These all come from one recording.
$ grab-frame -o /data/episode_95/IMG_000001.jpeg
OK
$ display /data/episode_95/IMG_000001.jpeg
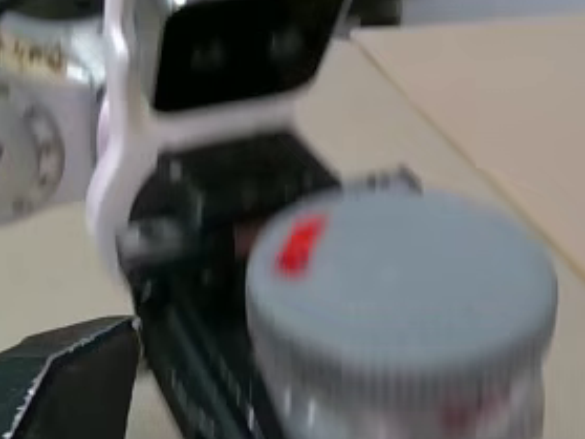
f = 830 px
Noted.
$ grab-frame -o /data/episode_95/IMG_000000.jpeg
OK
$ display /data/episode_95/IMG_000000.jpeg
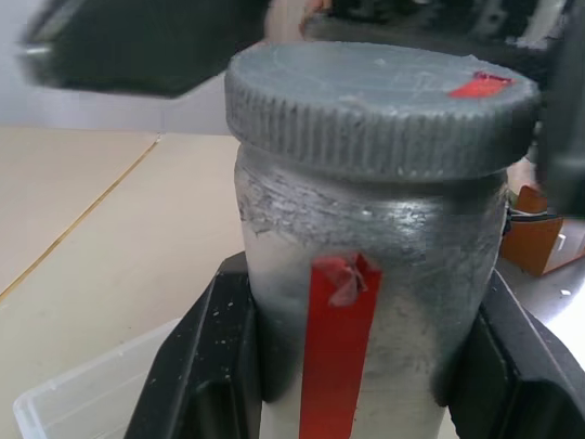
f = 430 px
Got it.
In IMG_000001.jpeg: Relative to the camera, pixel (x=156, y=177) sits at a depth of 7.7in.
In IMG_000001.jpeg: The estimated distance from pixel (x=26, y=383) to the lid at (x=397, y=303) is 2.1in.
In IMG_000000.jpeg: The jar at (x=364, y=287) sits 2.2in from the camera.
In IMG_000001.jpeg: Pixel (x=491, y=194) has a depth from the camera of 20.8in.
